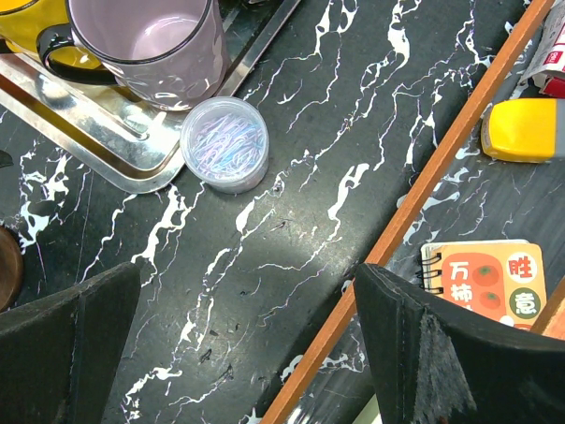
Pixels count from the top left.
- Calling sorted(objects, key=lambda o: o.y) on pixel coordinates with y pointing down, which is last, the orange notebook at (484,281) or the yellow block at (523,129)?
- the orange notebook
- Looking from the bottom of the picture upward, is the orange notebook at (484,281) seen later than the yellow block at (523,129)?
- no
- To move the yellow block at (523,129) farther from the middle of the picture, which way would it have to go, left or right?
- right
